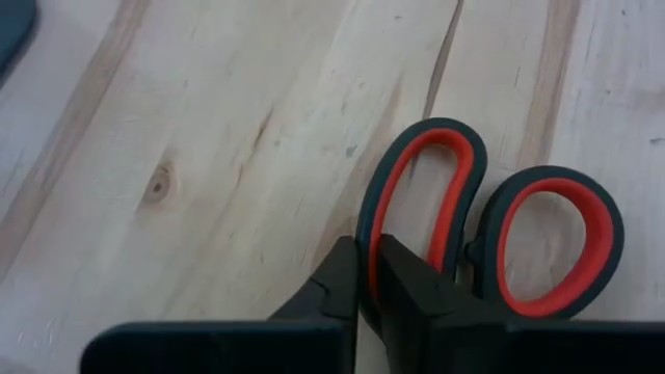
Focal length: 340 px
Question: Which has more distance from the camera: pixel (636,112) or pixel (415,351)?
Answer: My answer is pixel (636,112).

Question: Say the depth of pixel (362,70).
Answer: I'd say 122mm.

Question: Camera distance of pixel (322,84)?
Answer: 120mm from the camera.

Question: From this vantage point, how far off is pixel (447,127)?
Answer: 107mm.

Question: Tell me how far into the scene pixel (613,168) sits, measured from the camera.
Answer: Pixel (613,168) sits about 112mm away.

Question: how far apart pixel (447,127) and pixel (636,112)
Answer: roughly 71mm

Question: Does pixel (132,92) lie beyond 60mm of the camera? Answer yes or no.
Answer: yes

